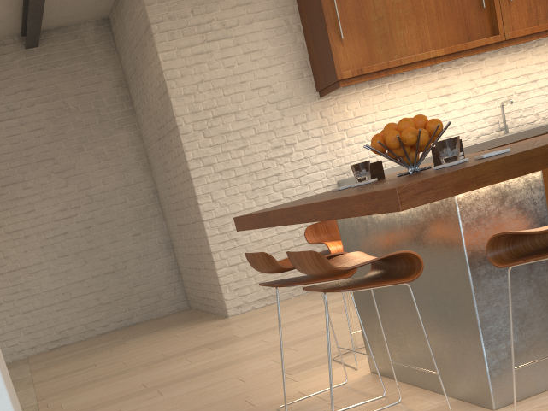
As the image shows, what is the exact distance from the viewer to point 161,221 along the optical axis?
814cm

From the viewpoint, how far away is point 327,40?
22.1 ft

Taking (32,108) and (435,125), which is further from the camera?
(32,108)

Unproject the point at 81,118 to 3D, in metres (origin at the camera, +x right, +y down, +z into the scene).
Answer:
(-1.96, -0.86, 7.94)

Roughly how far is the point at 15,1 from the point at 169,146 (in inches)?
67.8

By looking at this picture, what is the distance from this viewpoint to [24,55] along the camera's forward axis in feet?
25.6

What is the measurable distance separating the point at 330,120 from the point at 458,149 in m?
4.34

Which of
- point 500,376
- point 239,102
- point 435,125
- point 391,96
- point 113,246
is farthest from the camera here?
point 113,246

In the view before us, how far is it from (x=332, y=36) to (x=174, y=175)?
1.84 meters

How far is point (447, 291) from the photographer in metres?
2.92

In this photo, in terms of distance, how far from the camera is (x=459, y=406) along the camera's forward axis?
2.92 m

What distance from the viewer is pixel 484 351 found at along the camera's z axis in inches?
109

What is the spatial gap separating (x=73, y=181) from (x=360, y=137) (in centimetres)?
294

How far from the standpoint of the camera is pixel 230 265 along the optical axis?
675 centimetres

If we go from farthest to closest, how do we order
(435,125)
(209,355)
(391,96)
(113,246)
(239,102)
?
1. (113,246)
2. (391,96)
3. (239,102)
4. (209,355)
5. (435,125)

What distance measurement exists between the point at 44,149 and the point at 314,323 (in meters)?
3.79

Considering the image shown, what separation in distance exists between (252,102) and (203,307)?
2.05 metres

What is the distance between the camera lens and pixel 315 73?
7.08 meters

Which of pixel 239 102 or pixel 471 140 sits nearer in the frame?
pixel 239 102

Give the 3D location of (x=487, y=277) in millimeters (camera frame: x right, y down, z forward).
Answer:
(782, 262, 2786)

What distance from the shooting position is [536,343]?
2847 millimetres

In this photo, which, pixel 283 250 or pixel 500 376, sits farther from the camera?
pixel 283 250

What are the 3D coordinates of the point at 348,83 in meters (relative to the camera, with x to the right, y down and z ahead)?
(0.62, -0.99, 6.75)
